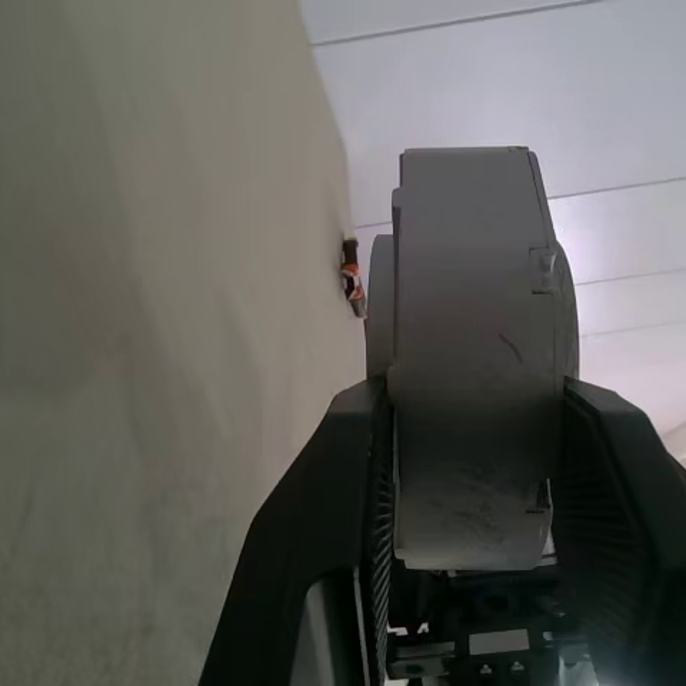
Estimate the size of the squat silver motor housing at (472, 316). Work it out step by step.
True size ≈ 8.2 cm
Opposite edges: (472, 149), (472, 569)
Size in the image = 569 − 149 = 420 px
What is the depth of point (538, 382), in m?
0.089
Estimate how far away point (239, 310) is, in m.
0.245
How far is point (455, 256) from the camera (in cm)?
9.7
